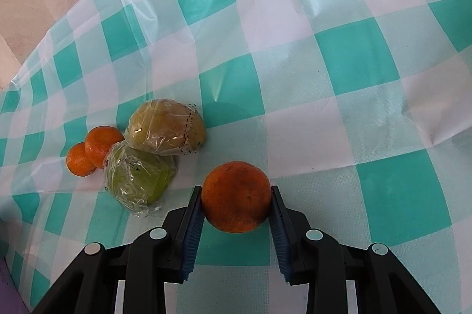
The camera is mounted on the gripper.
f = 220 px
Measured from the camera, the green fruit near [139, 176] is 147 mm away.
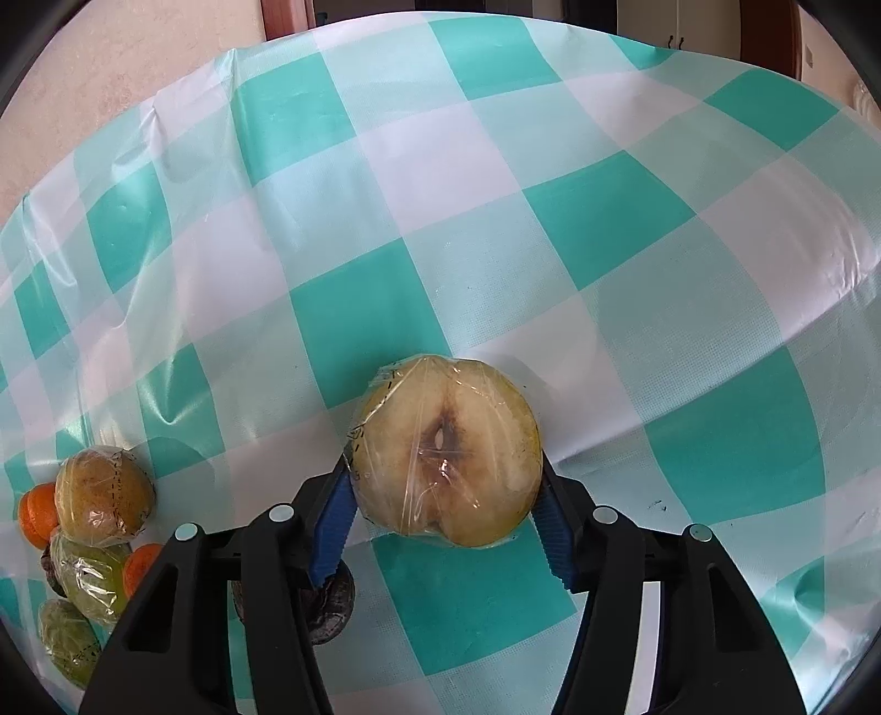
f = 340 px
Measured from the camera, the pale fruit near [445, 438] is 100 mm away.
